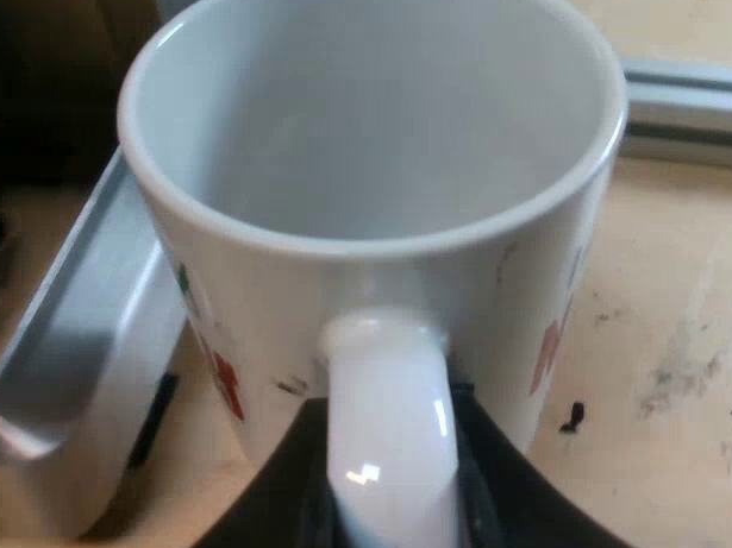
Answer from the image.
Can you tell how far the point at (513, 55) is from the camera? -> Judging by eye, the point at (513, 55) is 14.7 cm from the camera.
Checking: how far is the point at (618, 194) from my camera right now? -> From the viewpoint of this photo, the point at (618, 194) is 30.5 cm away.
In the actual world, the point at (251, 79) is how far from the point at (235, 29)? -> Taking depth into account, the point at (251, 79) and the point at (235, 29) are 1.2 cm apart.
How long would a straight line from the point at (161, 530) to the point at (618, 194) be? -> As the crow flies, the point at (161, 530) to the point at (618, 194) is 21.8 cm.
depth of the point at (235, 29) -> The estimated depth of the point at (235, 29) from the camera is 14.6 cm.
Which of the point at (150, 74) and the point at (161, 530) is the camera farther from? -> Between the point at (150, 74) and the point at (161, 530), the greater distance from the camera belongs to the point at (161, 530).
